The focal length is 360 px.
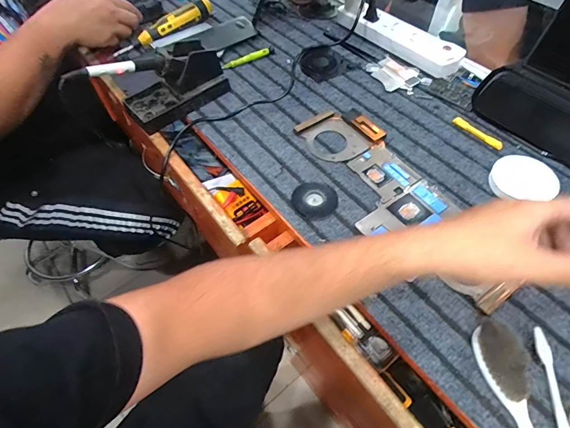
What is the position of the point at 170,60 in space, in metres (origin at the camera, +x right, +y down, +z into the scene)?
(-0.173, -0.232, 0.535)

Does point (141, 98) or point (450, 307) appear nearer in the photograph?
point (450, 307)

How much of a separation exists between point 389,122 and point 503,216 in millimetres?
326

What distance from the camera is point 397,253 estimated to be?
0.28m

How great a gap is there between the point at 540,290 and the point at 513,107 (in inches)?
10.68

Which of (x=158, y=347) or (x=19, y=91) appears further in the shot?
(x=19, y=91)

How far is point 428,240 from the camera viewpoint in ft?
0.90

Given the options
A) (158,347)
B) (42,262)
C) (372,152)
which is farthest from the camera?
(42,262)

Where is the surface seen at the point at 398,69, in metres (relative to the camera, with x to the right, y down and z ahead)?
(0.200, -0.253, 0.617)

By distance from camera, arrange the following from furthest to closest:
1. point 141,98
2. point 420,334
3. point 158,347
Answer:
point 141,98
point 420,334
point 158,347

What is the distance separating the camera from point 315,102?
591 mm

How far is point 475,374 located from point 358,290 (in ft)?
0.54

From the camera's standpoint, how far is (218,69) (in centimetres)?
59.8

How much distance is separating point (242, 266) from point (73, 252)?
119.8 cm

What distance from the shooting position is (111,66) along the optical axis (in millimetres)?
495

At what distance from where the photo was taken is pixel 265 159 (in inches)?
20.56

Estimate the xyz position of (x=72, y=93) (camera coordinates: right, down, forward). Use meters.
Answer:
(-0.402, -0.229, 0.677)

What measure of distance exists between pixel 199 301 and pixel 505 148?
468 mm

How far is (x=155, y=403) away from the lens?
0.54 metres

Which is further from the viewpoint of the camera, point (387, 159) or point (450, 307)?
point (387, 159)

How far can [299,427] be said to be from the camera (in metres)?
0.98

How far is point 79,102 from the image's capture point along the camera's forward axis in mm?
719

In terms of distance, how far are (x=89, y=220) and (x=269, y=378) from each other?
499 millimetres
